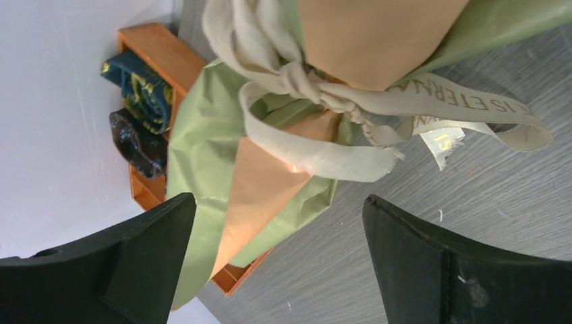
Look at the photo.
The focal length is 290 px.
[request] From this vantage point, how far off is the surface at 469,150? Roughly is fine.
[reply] 196 millimetres
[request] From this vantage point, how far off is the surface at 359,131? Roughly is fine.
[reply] 152 millimetres
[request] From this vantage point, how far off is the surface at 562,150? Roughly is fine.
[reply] 166 millimetres
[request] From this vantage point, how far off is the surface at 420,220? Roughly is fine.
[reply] 106 millimetres
